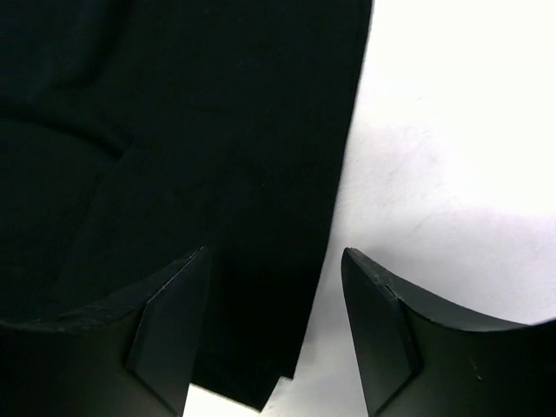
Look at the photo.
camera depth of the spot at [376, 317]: 0.095 meters
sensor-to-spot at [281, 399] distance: 0.179 meters
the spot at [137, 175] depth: 0.188 meters
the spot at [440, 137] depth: 0.180 meters
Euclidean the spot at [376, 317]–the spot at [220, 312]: 0.106 meters
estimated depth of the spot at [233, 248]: 0.182 meters
